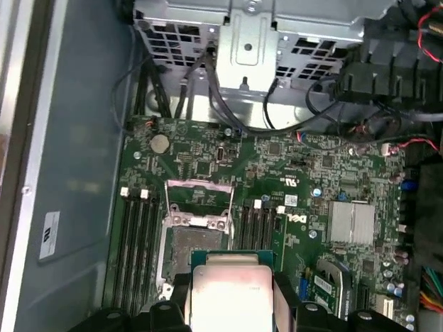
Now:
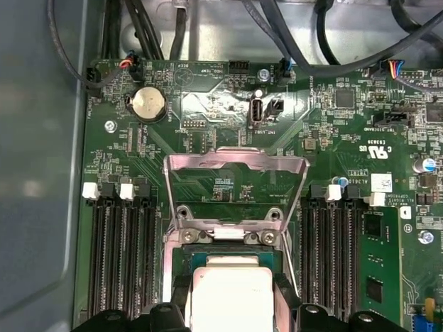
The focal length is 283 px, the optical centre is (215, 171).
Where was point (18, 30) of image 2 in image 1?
[100, 113]
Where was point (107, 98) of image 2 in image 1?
[136, 138]
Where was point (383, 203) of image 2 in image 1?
[283, 212]
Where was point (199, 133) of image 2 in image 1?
[187, 163]
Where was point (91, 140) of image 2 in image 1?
[125, 162]
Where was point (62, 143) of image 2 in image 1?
[111, 164]
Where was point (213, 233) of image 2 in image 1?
[190, 221]
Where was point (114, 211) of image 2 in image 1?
[136, 203]
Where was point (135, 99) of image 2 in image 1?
[152, 141]
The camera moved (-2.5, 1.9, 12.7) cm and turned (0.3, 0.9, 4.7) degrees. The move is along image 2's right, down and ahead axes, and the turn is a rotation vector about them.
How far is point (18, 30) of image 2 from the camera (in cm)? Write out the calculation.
Match in image 1: (100, 113)
Lens distortion: small
Corrected for the turn = (100, 113) rotated by (-0.3, -0.9, -4.7) degrees = (91, 124)
Disparity in y = 124 - 30 = 94 px
Pixels from centre = 124 - 171 = -47 px
Depth = (focal length × move down - pixels from centre × move ahead) / disparity = (283 × 1.9 - (-47) × 12.7) / 94 = (537.7 - (-596.9)) / 94 = 1134.6 / 94 = 12.1 cm
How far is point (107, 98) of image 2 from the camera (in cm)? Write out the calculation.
Match in image 1: (136, 138)
Lens distortion: small
Corrected for the turn = (136, 138) rotated by (-0.3, -0.9, -4.7) degrees = (129, 146)
Disparity in y = 146 - 98 = 48 px
Pixels from centre = 146 - 171 = -25 px
Depth = (focal length × move down - pixels from centre × move ahead) / disparity = (283 × 1.9 - (-25) × 12.7) / 48 = (537.7 - (-317.5)) / 48 = 855.2 / 48 = 17.8 cm
